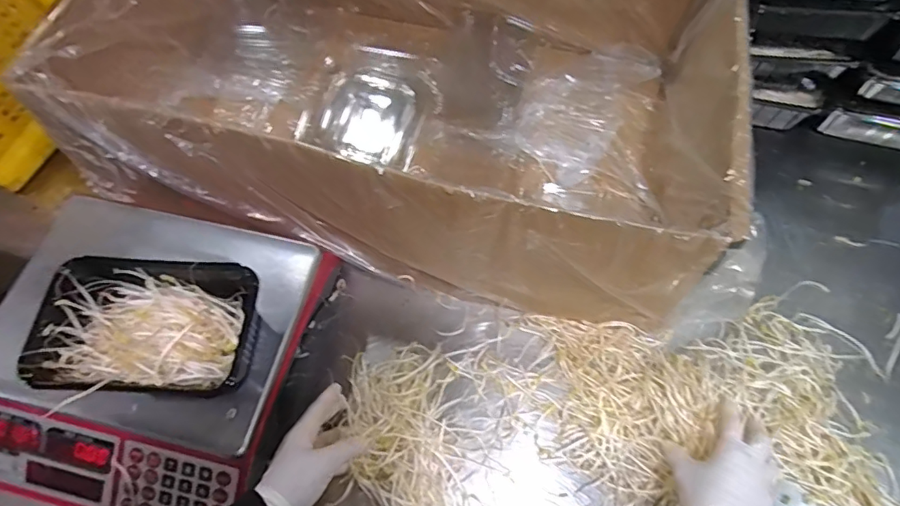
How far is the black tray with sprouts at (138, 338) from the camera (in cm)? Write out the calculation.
Opposite edges: (27, 338), (252, 349)
Real size ≈ 20.5 cm
Size in the image = √((252 − 27)² + (349 − 338)²) = 225 px
Focal length ≈ 500 px
Distance from the camera = focal length × real size / size in the image = 500 × 20.5 / 225 = 45.6 cm
